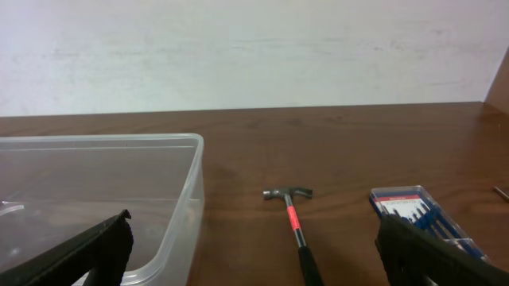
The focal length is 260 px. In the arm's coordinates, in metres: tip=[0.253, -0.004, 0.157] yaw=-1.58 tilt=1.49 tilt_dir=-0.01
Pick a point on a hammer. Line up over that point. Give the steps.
Hammer: at (283, 193)
Spot straight below the gripper: below the image
Gap right in the image ≈ 0.031 m
Gap up in the image ≈ 0.209 m
Image right, in the arm's axes = (cos(yaw), sin(yaw)) = (cos(-1.58), sin(-1.58)) = (-0.009, -1.000)
Image up, in the arm's axes = (-sin(yaw), cos(yaw)) = (1.000, -0.009)
Move = gap right × image right + gap up × image up = 0.031 × (-0.009, -1.000) + 0.209 × (1.000, -0.009) = (0.209, -0.033) m
New position = tip + move = (0.253, -0.004) + (0.209, -0.033) = (0.462, -0.037) m
Distance to move = √(0.209² + (-0.033)²) = 0.212 m
Already lined up (within 0.02 m)? 0.212 ≥ 0.02, so no
